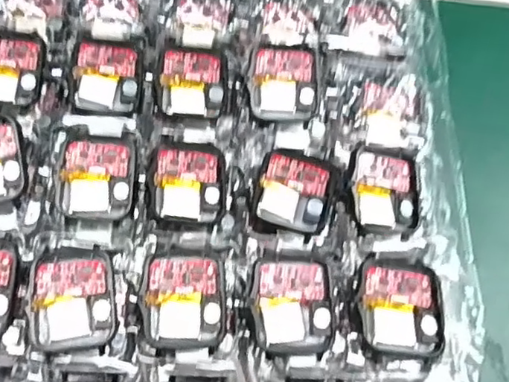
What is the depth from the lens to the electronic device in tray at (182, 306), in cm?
26.2
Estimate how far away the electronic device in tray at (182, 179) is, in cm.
28.7
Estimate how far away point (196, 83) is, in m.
0.30
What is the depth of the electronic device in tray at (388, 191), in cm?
28.6
